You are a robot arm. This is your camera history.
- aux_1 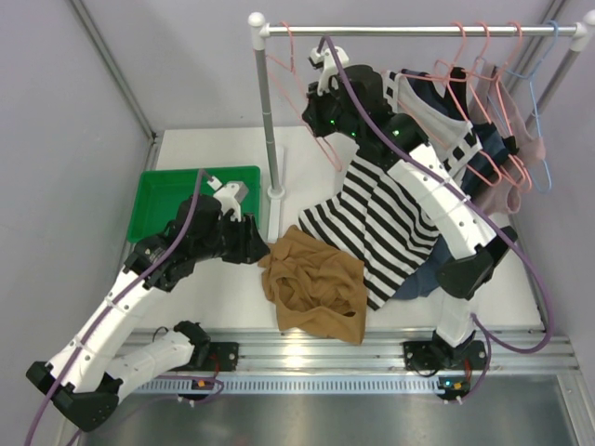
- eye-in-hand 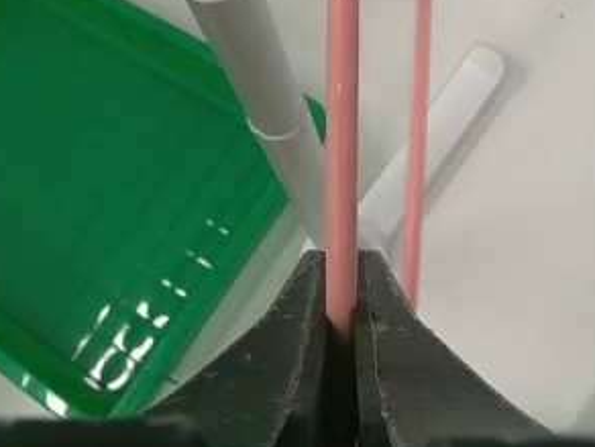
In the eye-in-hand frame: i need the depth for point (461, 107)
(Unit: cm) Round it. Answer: Approx. 55 centimetres.
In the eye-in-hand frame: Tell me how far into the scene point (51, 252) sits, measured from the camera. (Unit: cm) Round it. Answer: Approx. 59 centimetres.
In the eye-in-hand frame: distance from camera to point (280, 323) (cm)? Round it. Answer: Approx. 11 centimetres.
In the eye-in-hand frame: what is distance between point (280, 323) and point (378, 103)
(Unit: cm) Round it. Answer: Approx. 49 centimetres.
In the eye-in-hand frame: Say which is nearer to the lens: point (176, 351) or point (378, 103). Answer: Point (176, 351).
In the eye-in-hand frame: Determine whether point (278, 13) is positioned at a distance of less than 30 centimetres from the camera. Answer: No.
